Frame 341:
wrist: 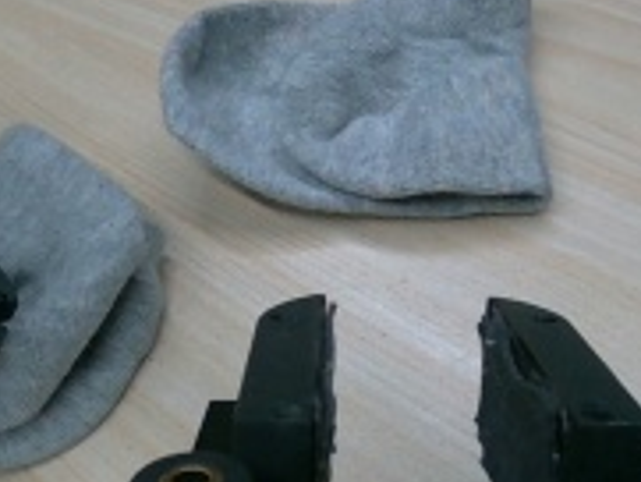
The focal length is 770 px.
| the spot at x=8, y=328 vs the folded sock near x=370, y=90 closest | The spot at x=8, y=328 |
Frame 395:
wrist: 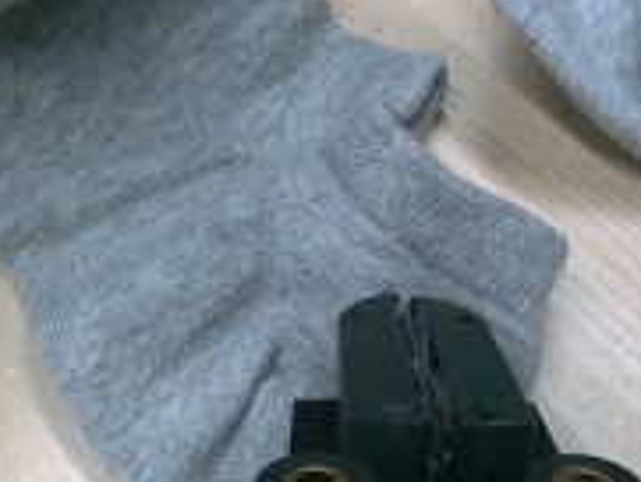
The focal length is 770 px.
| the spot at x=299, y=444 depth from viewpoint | 0.078 m |
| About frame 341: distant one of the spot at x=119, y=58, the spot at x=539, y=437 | The spot at x=119, y=58 |
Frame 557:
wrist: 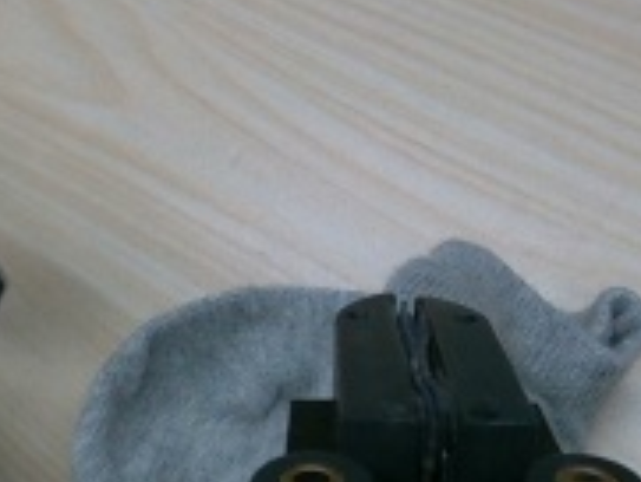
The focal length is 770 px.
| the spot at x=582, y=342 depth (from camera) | 0.144 m |
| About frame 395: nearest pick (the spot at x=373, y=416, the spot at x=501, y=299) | The spot at x=373, y=416 |
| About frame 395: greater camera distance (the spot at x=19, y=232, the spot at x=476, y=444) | The spot at x=19, y=232 |
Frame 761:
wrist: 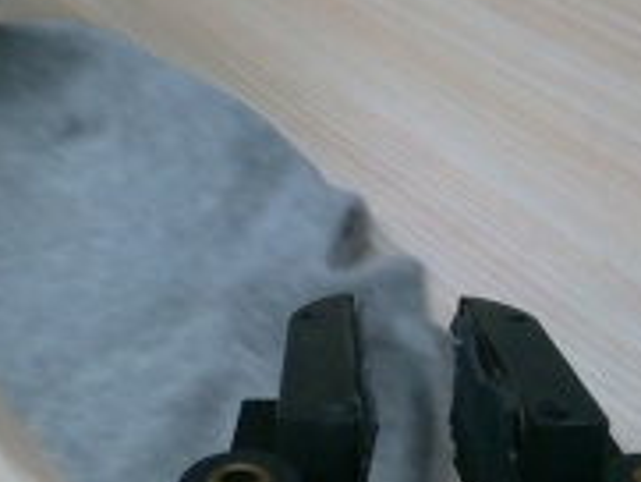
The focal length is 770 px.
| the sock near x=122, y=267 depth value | 0.175 m |
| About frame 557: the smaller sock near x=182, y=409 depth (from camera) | 0.149 m |
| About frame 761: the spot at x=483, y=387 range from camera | 0.081 m |
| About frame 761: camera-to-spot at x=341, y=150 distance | 0.193 m |
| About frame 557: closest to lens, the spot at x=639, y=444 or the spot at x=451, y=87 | The spot at x=639, y=444 |
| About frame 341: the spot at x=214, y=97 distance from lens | 0.206 m |
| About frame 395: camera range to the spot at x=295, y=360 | 0.099 m |
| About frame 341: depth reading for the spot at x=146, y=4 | 0.263 m |
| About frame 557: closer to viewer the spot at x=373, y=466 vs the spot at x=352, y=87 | The spot at x=373, y=466 |
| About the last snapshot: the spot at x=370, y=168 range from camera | 0.188 m |
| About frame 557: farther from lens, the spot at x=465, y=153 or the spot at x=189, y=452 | The spot at x=465, y=153 |
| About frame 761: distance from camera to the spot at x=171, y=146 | 0.187 m |
